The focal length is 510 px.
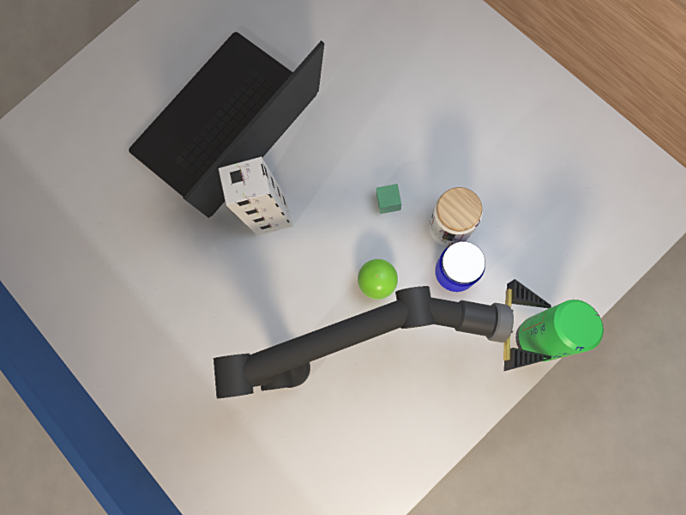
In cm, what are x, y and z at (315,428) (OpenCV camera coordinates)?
(-5.3, 32.6, 97.3)

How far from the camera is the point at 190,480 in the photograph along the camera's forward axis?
97.3 centimetres

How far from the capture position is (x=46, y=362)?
0.982m

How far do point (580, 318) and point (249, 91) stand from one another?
31.18 inches

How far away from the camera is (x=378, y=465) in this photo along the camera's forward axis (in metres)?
0.952

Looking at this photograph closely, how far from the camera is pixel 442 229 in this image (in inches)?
36.05

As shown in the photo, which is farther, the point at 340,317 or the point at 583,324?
the point at 340,317

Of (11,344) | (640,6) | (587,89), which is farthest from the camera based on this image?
(587,89)

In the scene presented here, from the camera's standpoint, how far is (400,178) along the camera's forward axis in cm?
105.5

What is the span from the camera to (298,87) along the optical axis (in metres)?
0.941

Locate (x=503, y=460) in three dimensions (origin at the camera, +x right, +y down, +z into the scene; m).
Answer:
(0.481, 0.606, 1.528)

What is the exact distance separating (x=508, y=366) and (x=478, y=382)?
7.04 inches

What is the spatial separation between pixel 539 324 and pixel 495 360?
7.30 inches

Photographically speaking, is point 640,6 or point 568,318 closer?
point 568,318

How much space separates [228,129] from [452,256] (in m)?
0.547

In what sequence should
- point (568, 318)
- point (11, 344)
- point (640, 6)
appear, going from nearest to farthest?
1. point (568, 318)
2. point (640, 6)
3. point (11, 344)

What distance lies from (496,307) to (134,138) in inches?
33.00

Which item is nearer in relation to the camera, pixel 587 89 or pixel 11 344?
pixel 11 344

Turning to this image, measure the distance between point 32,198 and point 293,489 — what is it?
0.824 meters

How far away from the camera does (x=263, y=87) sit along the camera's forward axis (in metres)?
1.105

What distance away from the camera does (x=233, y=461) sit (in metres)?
0.973

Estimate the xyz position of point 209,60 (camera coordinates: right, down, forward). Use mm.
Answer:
(-294, -434, 1128)

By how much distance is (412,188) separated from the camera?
1049 millimetres
